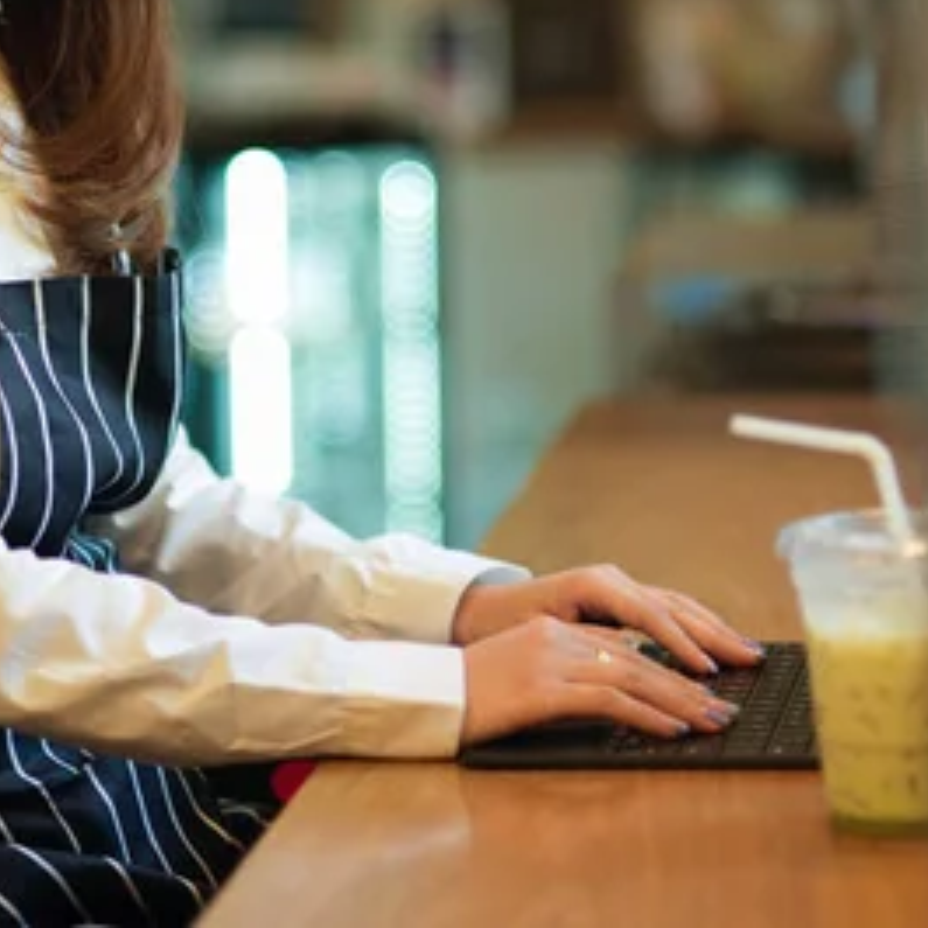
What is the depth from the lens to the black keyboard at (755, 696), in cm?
222.0
